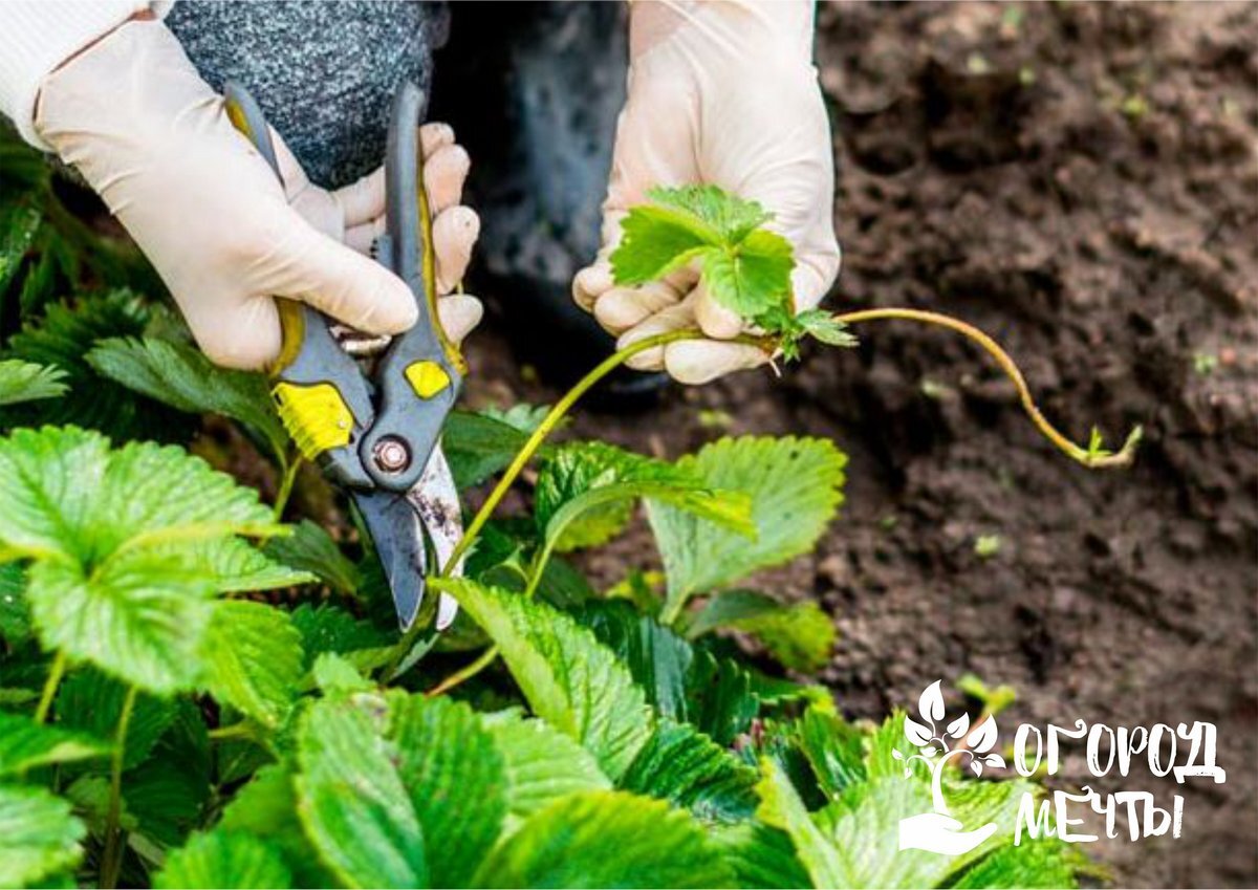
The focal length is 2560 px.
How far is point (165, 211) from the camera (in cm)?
91.6
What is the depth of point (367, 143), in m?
1.041
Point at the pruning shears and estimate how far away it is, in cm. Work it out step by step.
Location: (390, 396)
Edge pixels: (397, 90), (409, 626)
Span in the image = √((409 - 397)² + (626 - 90)²) = 536 px
Physical span ≈ 19.1 cm
Distance from the camera = focal length · physical span / span in the image = 2560 · 19.1 / 536 = 91.2 cm
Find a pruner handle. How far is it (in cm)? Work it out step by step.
Location: (423, 346)
Edge pixels: (408, 82), (411, 485)
Span in the image = √((411 - 408)² + (485 - 82)²) = 403 px
Physical span ≈ 14.6 cm
Distance from the camera = focal length · physical span / span in the image = 2560 · 14.6 / 403 = 92.7 cm
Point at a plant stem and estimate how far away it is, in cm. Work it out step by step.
Location: (767, 346)
Edge pixels: (396, 648), (1139, 428)
Span in the image = √((1139 - 396)² + (648 - 428)²) = 775 px
Physical span ≈ 25.5 cm
Distance from the camera = focal length · physical span / span in the image = 2560 · 25.5 / 775 = 84.2 cm
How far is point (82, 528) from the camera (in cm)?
69.3
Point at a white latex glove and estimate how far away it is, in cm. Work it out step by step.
Location: (239, 202)
Edge pixels: (43, 89), (465, 330)
Span in the image = √((465 - 43)² + (330 - 89)²) = 486 px
Physical span ≈ 17.4 cm
Distance from the camera = focal length · physical span / span in the image = 2560 · 17.4 / 486 = 91.7 cm
